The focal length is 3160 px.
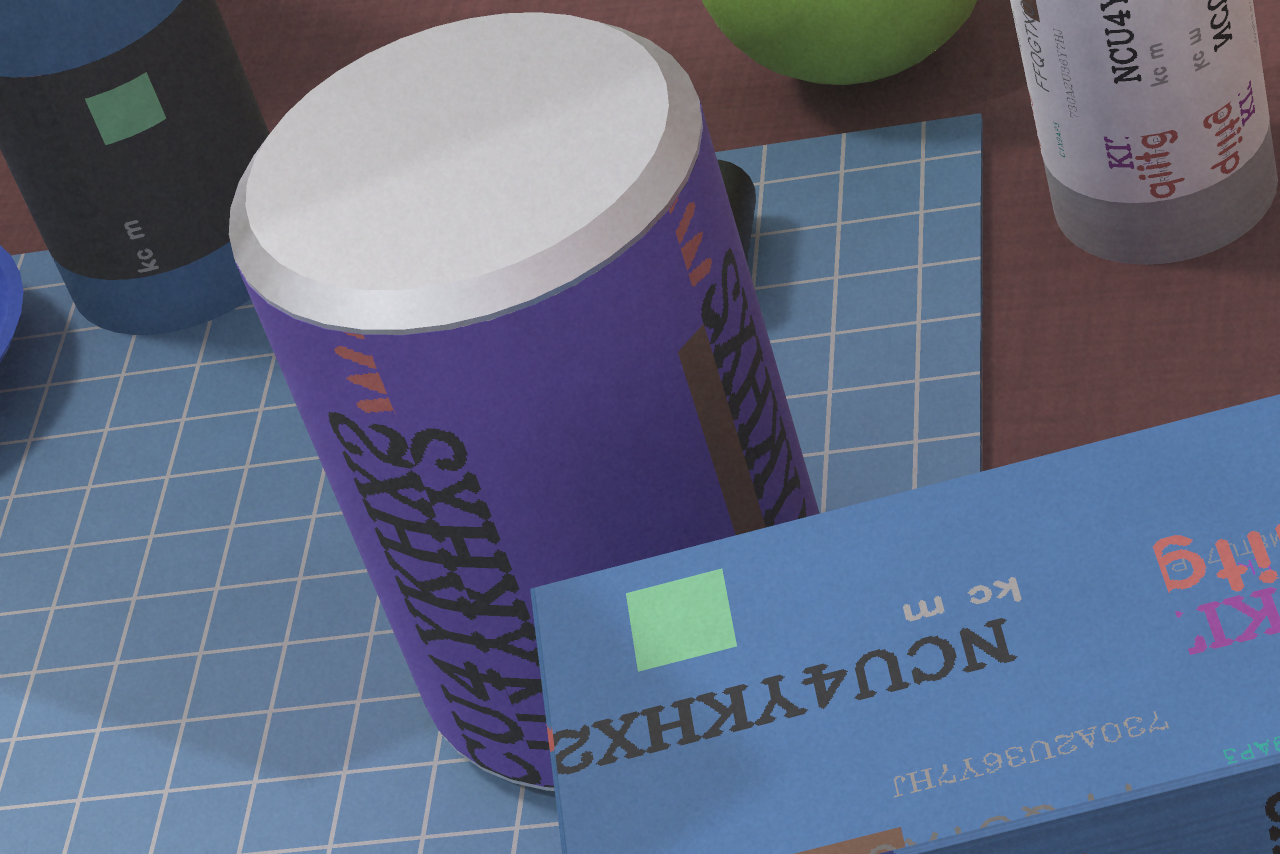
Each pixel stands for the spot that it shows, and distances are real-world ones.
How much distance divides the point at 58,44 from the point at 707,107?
13.9 centimetres

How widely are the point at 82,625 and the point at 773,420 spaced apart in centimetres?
15.5

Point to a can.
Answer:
(514, 338)

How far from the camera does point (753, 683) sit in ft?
1.313

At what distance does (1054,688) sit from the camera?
0.387 m

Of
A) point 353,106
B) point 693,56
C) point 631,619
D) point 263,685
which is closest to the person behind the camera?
point 631,619

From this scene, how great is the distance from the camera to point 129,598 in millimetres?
587

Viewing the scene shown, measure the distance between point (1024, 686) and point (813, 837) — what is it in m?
0.033

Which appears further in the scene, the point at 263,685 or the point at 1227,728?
the point at 263,685

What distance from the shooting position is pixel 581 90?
477mm

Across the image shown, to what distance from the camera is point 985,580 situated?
40.4 cm

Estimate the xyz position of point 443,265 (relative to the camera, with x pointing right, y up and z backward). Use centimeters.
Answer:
(-2.8, 2.3, -45.3)

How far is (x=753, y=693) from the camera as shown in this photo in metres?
0.399

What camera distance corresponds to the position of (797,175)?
631mm

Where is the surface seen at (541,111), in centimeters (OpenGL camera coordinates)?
(-1.5, 4.7, -47.6)

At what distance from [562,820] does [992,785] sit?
0.176 ft

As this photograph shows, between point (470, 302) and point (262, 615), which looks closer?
point (470, 302)

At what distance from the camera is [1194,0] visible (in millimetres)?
552
